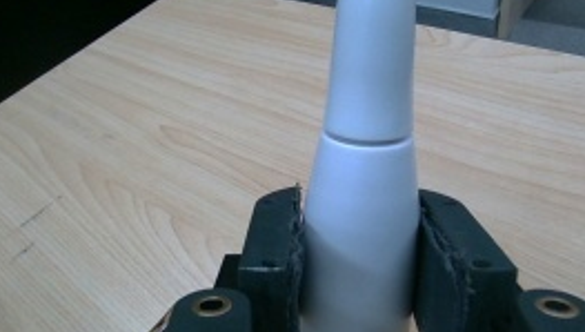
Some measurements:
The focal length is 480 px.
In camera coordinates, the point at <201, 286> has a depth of 9 inches.
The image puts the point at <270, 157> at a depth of 12 inches.
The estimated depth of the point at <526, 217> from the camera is 9 inches.
